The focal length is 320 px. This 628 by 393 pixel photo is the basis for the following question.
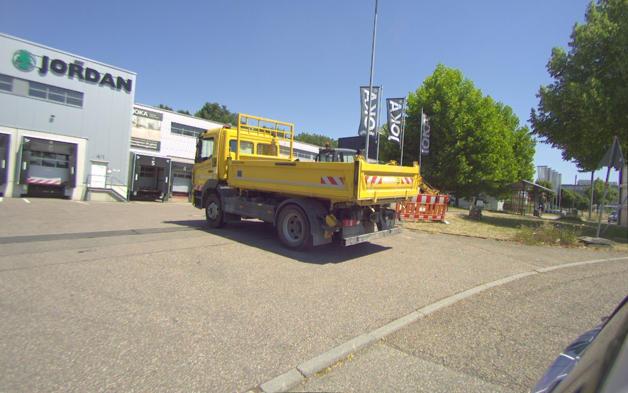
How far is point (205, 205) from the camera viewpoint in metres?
9.55

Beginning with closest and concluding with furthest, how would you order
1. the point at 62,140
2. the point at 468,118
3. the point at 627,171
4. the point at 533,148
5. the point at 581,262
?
the point at 581,262
the point at 627,171
the point at 468,118
the point at 62,140
the point at 533,148

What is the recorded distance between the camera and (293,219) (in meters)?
7.25

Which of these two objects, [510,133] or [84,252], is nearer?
[84,252]

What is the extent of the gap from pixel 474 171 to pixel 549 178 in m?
37.5

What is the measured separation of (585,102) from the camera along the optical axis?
1163 cm

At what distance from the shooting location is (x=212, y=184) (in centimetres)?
899

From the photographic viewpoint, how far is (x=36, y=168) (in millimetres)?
25176

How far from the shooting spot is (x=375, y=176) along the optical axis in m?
6.12

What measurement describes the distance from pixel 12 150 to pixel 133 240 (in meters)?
25.4

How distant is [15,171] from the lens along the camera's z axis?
949 inches

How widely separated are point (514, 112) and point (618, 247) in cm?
2823

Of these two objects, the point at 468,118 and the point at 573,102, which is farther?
the point at 468,118

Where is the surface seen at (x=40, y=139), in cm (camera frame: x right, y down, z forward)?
(-2036, -390, 2455)

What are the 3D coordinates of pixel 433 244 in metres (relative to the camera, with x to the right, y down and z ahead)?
(3.10, 1.24, 8.16)

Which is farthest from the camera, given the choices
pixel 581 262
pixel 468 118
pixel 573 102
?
pixel 468 118

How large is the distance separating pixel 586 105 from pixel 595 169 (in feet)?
32.9

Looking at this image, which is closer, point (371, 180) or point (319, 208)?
point (371, 180)

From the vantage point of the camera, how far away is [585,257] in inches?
302

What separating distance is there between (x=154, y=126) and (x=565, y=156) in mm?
35625

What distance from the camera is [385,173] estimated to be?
637 centimetres

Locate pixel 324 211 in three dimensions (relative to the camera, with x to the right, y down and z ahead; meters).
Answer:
(0.30, 0.38, 6.73)

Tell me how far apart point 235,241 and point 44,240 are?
11.8 feet
